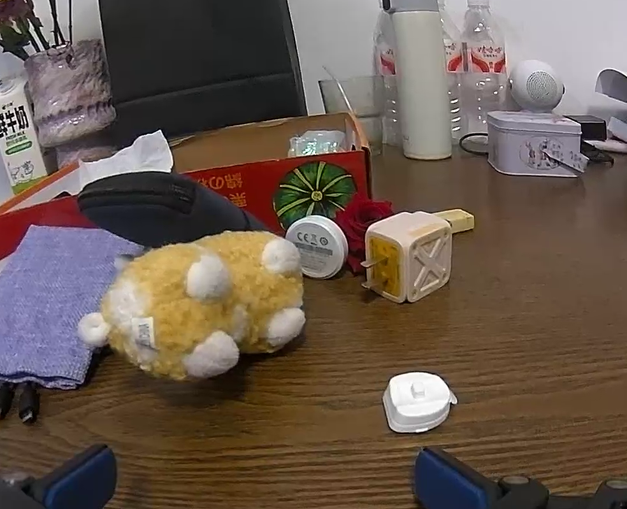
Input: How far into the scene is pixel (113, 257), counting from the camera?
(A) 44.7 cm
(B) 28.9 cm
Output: (B) 28.9 cm
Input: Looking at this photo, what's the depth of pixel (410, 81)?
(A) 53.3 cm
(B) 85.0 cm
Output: (A) 53.3 cm
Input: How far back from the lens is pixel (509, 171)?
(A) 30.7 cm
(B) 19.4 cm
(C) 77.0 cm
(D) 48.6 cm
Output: (D) 48.6 cm
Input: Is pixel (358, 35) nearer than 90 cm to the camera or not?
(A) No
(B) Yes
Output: (B) Yes
